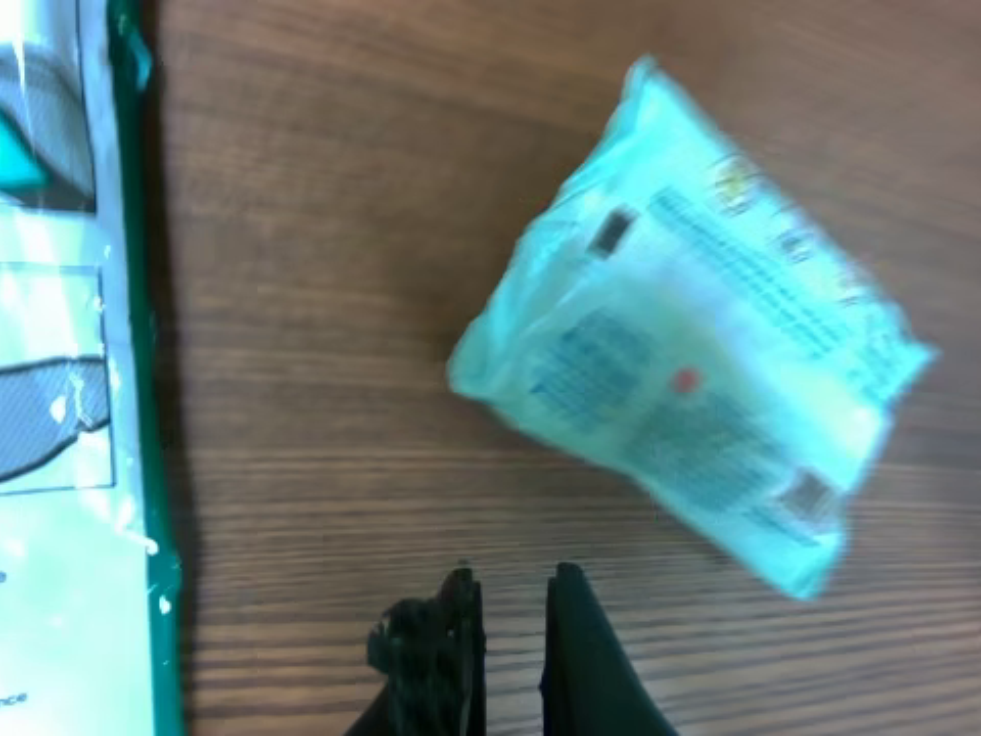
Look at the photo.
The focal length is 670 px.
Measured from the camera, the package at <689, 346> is 14.8 cm away.
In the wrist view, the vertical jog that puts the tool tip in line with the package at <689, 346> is 1.2 cm up.
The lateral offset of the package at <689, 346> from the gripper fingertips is 3.8 cm to the right.
